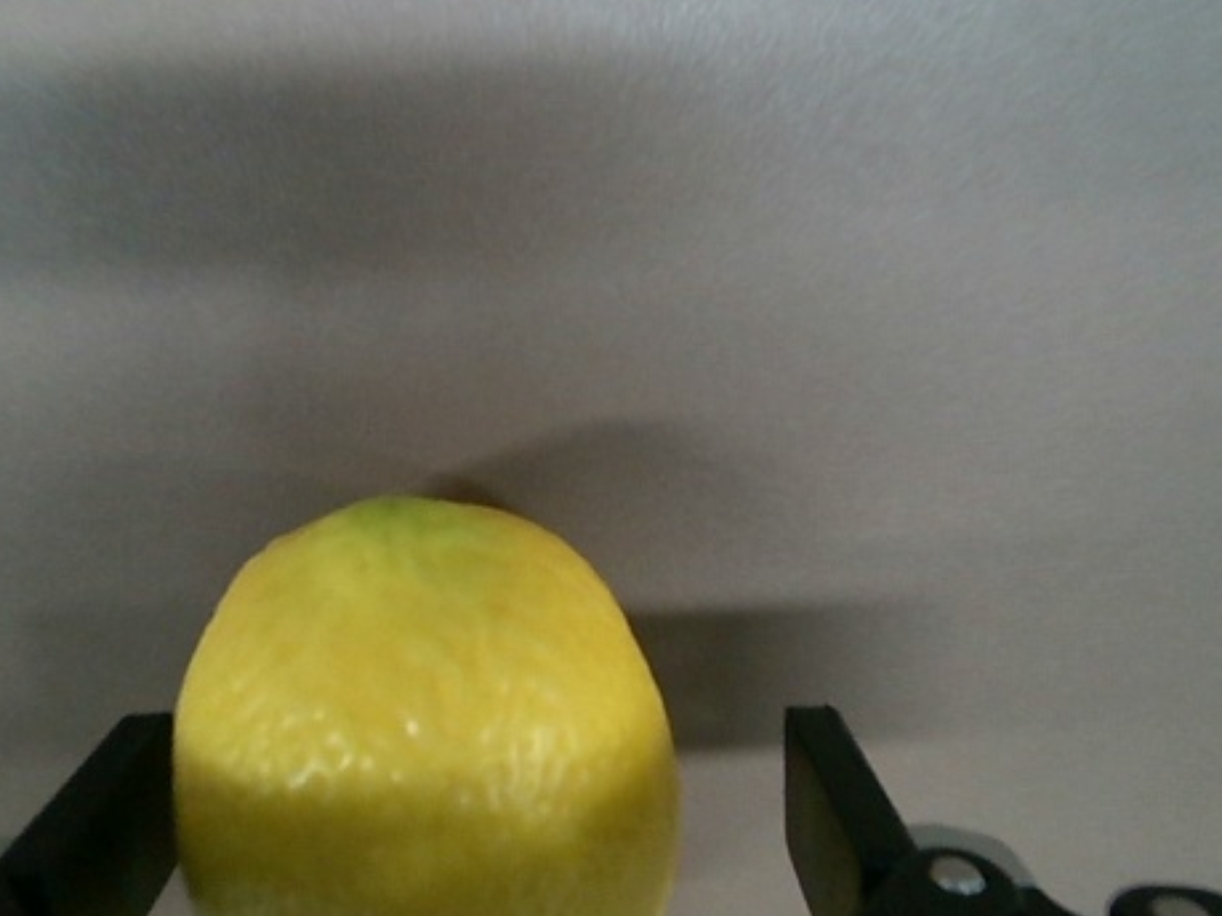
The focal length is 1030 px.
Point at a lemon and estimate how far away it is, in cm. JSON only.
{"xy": [424, 760], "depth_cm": 11.4}
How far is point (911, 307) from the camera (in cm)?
14.8
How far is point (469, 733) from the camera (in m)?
0.12
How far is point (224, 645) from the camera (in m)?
0.13
